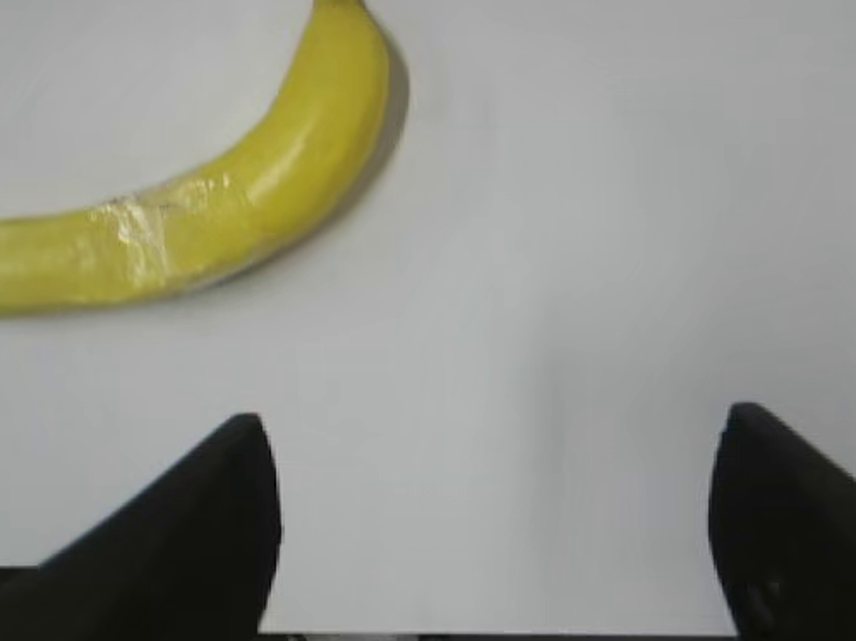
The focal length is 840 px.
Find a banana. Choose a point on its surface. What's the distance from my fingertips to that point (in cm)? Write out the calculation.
Where the fingertips would meet: pixel (499, 481), depth: about 12.1 cm
Banana: pixel (163, 240), depth: about 25.6 cm
Ahead = object depth - fingertip depth = 25.6 - 12.1 = 13.5 cm
Right of the fingertips: about -10.3 cm
Down from the fingertips: about -4.5 cm
Total distance = sqrt(ahead^2 + right^2 + down^2) = sqrt(13.5^2 + (-10.3)^2 + (-4.5)^2) = 17.6 cm
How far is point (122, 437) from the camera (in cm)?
29.3
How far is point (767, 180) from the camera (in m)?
0.285
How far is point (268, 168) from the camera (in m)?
0.252
